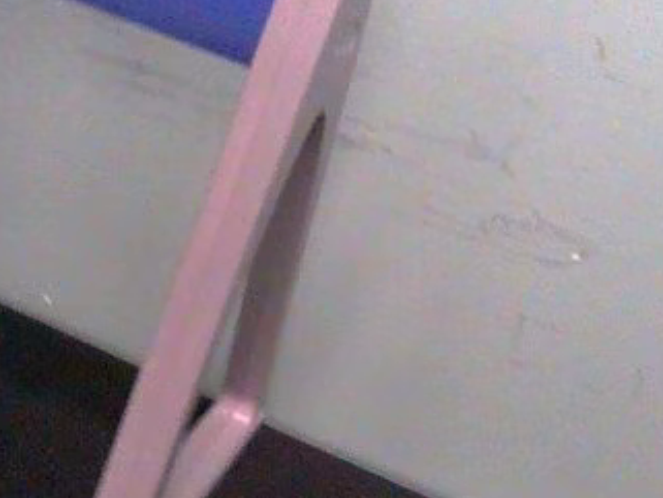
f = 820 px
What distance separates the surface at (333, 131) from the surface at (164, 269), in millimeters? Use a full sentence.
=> The surface at (333, 131) and the surface at (164, 269) are 166 mm apart.
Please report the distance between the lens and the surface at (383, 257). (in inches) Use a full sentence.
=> The surface at (383, 257) lies at roughly 16.6 in from the camera.
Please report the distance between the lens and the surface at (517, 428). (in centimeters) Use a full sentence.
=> From where the picture was taken, the surface at (517, 428) is about 42.9 cm away.
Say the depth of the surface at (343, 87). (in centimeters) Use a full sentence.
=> Looking through the camera, the surface at (343, 87) is about 31.8 cm away.
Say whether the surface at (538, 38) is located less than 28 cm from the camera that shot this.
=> no
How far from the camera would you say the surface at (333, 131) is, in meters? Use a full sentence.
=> Relative to the camera, the surface at (333, 131) sits at a depth of 0.336 m.
